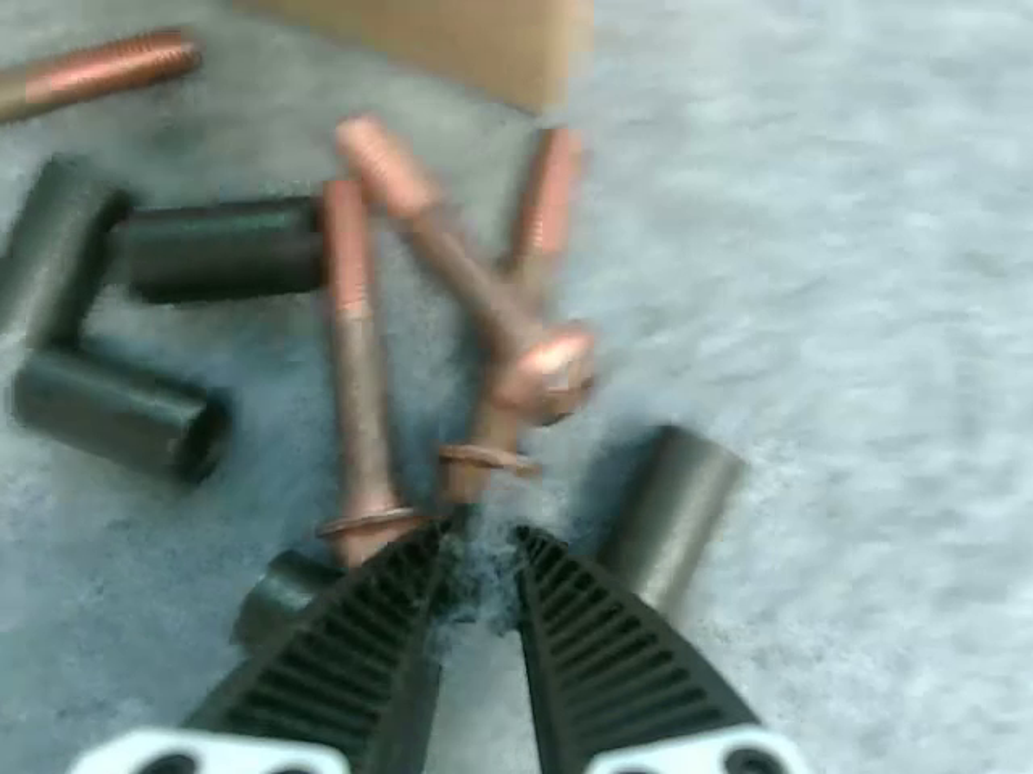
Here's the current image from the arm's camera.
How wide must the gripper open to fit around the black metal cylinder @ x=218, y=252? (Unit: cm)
1.7 centimeters
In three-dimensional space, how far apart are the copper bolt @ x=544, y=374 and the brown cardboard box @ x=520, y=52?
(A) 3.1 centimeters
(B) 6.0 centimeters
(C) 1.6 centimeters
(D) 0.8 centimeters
(B) 6.0 centimeters
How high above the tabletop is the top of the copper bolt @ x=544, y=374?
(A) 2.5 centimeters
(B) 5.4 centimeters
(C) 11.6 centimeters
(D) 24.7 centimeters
(A) 2.5 centimeters
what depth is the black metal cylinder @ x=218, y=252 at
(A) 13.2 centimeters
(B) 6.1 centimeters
(A) 13.2 centimeters
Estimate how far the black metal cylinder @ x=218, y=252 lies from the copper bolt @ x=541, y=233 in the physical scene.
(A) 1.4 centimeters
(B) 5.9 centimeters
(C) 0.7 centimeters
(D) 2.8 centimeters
(B) 5.9 centimeters
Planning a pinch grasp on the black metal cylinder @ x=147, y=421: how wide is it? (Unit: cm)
1.7 centimeters
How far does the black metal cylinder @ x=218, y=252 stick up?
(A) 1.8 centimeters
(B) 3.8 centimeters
(A) 1.8 centimeters
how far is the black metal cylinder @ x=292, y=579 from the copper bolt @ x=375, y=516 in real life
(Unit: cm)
1.8 centimeters
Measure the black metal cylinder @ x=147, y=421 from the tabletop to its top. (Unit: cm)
1.7 centimeters
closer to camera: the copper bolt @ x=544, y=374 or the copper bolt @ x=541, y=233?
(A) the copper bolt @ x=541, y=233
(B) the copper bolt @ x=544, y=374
(B) the copper bolt @ x=544, y=374
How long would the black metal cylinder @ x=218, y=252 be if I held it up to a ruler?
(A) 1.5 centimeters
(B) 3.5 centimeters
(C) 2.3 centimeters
(B) 3.5 centimeters
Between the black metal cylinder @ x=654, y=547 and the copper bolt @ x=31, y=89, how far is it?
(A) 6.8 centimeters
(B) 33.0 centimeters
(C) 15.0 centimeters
(C) 15.0 centimeters
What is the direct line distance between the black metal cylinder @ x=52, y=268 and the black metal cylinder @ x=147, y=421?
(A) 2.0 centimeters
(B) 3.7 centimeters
(B) 3.7 centimeters
